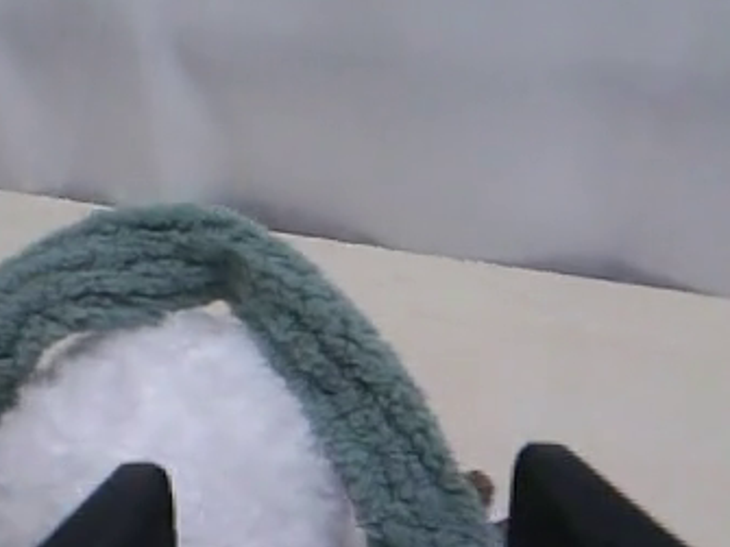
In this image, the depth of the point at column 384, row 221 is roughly 583mm.
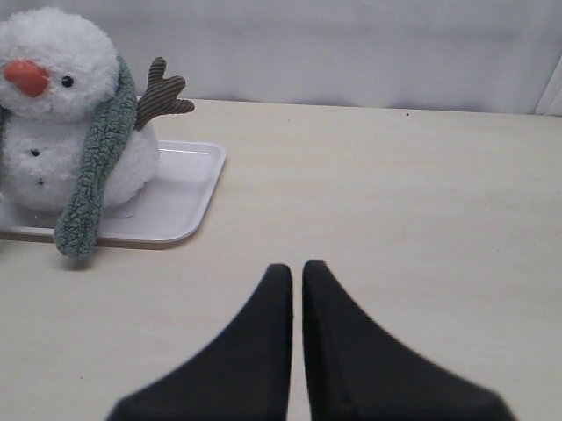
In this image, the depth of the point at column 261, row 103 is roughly 696mm.
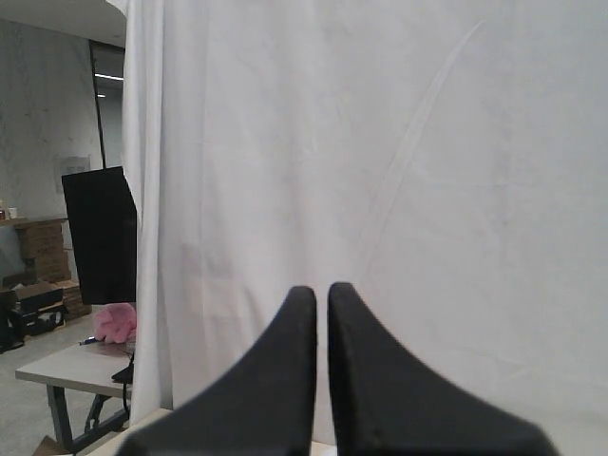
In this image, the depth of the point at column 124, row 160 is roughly 908mm.
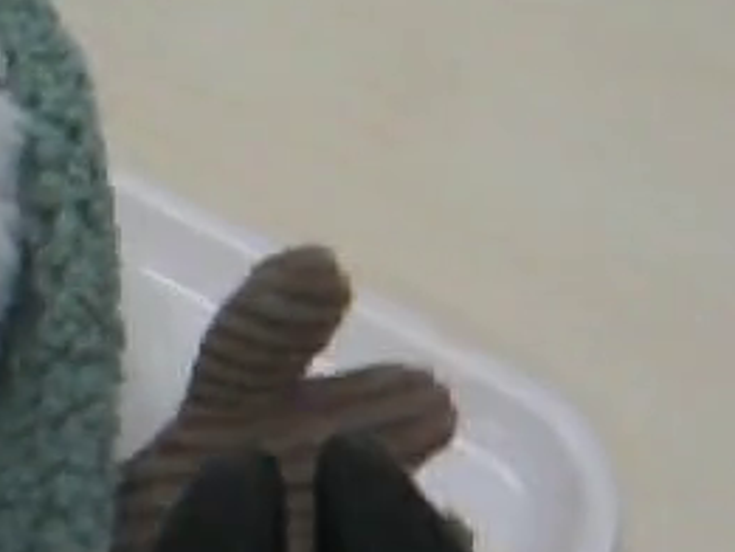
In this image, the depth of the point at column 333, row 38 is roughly 377mm.
